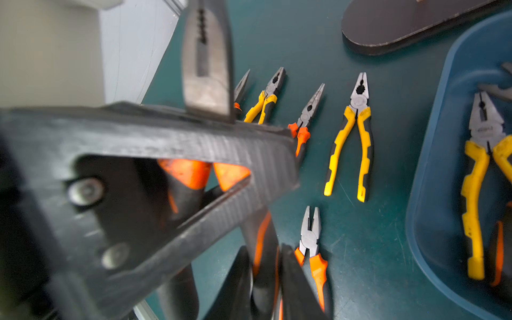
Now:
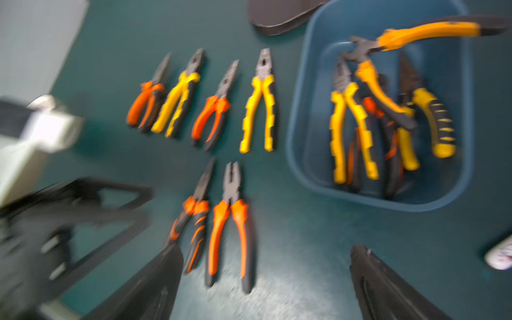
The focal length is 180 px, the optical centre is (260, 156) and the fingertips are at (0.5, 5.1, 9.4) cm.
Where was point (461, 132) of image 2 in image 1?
out of view
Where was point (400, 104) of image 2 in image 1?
out of view
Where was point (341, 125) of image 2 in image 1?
[478, 192]
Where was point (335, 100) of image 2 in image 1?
[473, 154]
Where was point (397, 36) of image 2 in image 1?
out of view
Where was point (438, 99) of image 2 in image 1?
out of view
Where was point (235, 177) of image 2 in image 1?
[315, 225]
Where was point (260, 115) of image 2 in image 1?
[346, 152]
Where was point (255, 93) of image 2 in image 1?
[346, 127]
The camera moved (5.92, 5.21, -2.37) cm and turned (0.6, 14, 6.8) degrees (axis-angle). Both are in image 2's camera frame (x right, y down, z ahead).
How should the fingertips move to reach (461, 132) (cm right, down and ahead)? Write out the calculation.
Match in image 1: out of view, so can't triangulate
Depth ≈ 17.3 cm
Right of the camera ≈ 19.4 cm
Down from the camera ≈ -2.1 cm
From the fingertips = (right, down, depth) - fingertips = (19.4, -2.1, 17.3) - (0.5, 5.1, 9.4) = (18.9, -7.2, 7.9) cm
Is that point where the fingertips would close? no
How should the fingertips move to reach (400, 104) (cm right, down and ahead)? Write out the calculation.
Match in image 1: out of view, so can't triangulate
Depth ≈ 23.2 cm
Right of the camera ≈ 18.1 cm
Down from the camera ≈ -6.3 cm
From the fingertips = (right, down, depth) - fingertips = (18.1, -6.3, 23.2) - (0.5, 5.1, 9.4) = (17.6, -11.4, 13.8) cm
Is that point where the fingertips would close? no
